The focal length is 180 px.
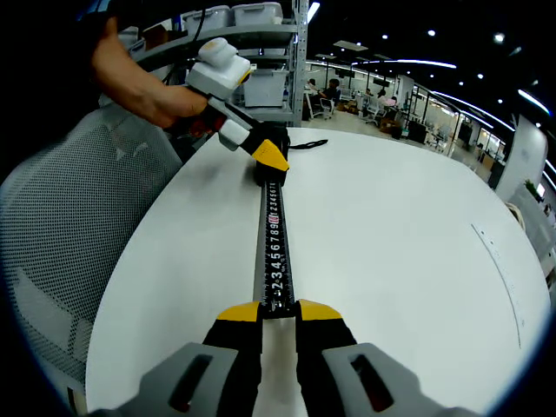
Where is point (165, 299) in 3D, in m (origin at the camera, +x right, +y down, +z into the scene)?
(-0.104, 0.076, 0.129)

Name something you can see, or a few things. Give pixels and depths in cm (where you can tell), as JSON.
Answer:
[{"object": "numbered blade", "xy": [274, 246], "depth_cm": 15.6}, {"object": "grey mesh chair", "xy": [77, 253]}, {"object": "case", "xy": [274, 141], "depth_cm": 23.2}]

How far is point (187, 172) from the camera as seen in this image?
0.302 m

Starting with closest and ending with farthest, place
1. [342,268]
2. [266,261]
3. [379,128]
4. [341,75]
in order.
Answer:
[266,261]
[342,268]
[379,128]
[341,75]

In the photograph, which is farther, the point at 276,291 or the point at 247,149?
the point at 247,149

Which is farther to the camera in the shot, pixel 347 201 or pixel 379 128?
pixel 379 128

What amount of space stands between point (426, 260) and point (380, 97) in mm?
5405

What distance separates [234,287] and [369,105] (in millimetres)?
5524

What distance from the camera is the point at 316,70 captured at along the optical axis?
181.04 inches

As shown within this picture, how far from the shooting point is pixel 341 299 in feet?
0.462

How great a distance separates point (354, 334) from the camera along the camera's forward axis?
0.377 ft

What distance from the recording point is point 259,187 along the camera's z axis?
0.265 metres

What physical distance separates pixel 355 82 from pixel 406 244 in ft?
21.810

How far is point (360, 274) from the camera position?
159 mm

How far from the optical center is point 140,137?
23.2 centimetres

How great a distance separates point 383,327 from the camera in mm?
117

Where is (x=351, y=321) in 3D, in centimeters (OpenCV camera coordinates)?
(5.8, 8.7, 12.5)

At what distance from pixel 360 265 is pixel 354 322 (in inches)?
2.39
